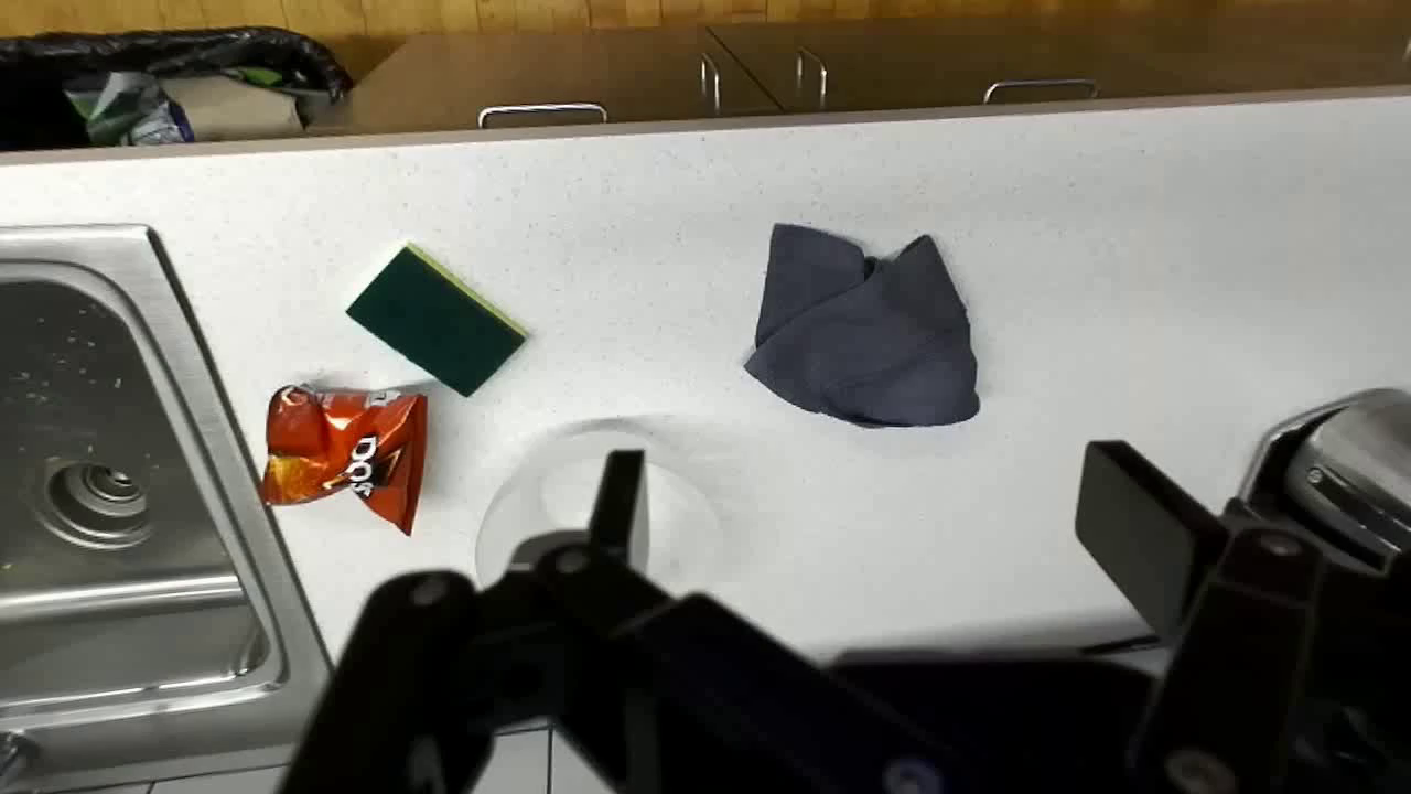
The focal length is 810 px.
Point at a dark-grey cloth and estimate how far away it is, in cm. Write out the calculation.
Pixel: (864, 356)
Endpoints: (759, 319), (969, 336)
Apparent size = √((969 − 759)² + (336 − 319)²) = 211 px
Real size ≈ 16.8 cm
Distance from the camera = focal length × real size ÷ apparent size = 810 × 16.8 ÷ 211 = 64.5 cm
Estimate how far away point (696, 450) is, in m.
0.714
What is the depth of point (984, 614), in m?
0.885
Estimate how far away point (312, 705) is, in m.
0.805
